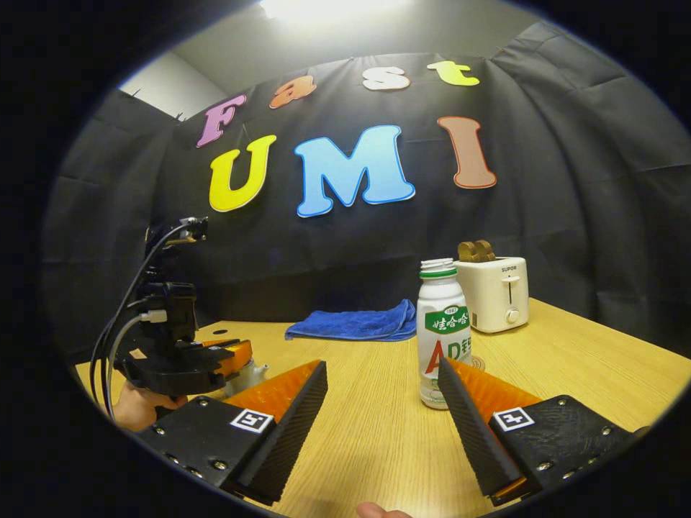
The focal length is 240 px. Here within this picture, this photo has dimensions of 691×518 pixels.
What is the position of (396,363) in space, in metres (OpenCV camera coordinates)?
(0.071, 0.176, 0.301)

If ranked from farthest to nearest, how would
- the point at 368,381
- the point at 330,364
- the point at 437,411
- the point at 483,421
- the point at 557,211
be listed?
1. the point at 557,211
2. the point at 330,364
3. the point at 368,381
4. the point at 437,411
5. the point at 483,421

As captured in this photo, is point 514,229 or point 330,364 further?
point 514,229

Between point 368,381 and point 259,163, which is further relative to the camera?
point 259,163

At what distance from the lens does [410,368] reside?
0.28 m

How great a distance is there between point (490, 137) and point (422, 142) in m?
0.24

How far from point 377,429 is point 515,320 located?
1.049ft

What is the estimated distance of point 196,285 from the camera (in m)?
0.70

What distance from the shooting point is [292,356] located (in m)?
0.38

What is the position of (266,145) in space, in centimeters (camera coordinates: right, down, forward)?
(-27.3, -41.5, 63.8)

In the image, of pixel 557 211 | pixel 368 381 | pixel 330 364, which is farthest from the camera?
pixel 557 211

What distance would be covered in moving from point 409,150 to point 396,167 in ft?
0.25

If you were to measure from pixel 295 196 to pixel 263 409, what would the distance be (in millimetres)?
599

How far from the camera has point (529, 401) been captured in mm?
61

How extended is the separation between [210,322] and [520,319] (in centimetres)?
92.1

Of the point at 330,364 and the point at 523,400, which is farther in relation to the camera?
the point at 330,364

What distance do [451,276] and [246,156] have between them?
765 mm

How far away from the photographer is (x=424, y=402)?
186 millimetres

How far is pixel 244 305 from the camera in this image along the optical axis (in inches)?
26.78

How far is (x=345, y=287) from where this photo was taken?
0.60 metres

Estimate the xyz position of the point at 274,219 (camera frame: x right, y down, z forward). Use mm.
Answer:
(-203, -127, 620)

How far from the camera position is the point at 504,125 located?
50.5 centimetres

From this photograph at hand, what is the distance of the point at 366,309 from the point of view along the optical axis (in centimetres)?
60.1
